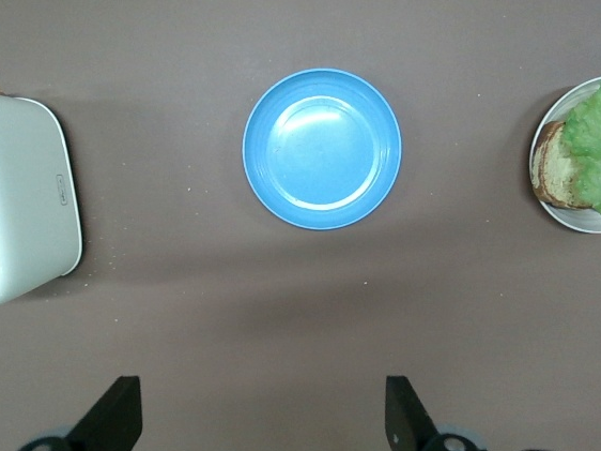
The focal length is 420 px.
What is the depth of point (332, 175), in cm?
53.9
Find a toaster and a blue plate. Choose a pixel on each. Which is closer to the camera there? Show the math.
Toaster: at (13, 225), depth ≈ 41.4 cm
Blue plate: at (322, 143), depth ≈ 53.2 cm
Comparison: 41.4 < 53.2
Closer: toaster
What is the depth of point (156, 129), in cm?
53.6
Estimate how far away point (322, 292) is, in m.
0.57
